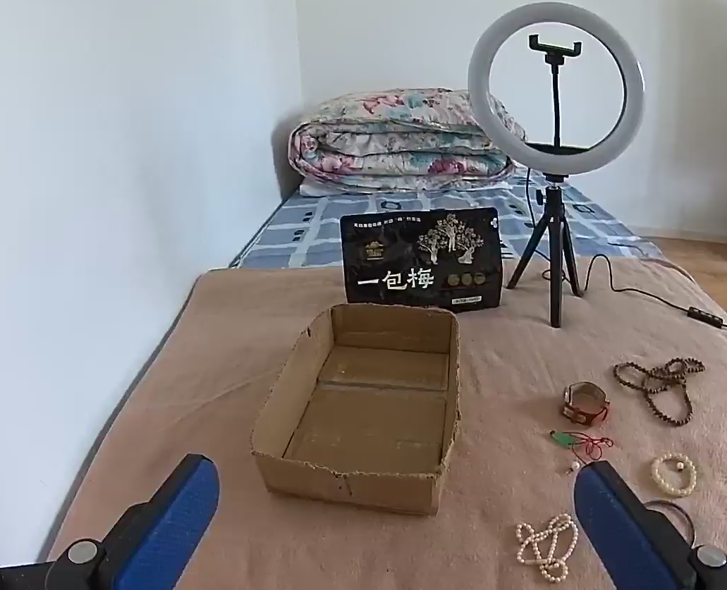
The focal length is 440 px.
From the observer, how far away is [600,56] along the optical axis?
1.480 m

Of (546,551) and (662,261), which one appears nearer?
(546,551)

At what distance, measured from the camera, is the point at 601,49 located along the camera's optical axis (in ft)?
4.800

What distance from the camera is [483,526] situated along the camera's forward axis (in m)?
0.322

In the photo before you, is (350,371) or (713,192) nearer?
(350,371)

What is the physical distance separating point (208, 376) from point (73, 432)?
0.639 feet

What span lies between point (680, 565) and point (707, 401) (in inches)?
20.31

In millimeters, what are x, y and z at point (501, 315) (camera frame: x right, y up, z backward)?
(206, -29, -630)

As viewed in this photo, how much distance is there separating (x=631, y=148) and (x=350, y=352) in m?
1.825

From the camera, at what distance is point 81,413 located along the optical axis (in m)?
0.427

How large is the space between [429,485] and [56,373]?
41.2 cm

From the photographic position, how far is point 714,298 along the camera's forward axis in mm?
1262

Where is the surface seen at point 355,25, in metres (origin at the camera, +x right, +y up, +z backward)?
(-0.049, 1.103, -1.525)

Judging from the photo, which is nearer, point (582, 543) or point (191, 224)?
point (582, 543)

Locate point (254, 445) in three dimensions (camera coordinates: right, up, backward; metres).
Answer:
(-0.096, -0.128, -0.353)

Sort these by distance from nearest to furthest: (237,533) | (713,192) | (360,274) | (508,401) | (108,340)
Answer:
(237,533) → (508,401) → (108,340) → (360,274) → (713,192)

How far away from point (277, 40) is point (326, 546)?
1.449 meters

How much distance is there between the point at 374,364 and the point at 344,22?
156.2 cm

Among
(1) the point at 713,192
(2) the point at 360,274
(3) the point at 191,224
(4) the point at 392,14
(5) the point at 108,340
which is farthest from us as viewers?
(1) the point at 713,192

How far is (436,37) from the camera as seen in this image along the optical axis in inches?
60.28

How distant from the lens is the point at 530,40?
0.486m

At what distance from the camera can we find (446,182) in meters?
1.337

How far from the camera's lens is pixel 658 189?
5.640 ft
